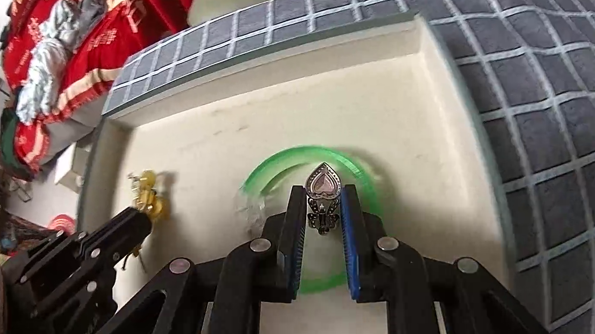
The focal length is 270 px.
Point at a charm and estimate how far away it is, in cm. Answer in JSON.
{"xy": [322, 184], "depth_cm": 13.0}
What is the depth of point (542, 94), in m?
0.12
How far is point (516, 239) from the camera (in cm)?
9.8
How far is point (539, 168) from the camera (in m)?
0.11
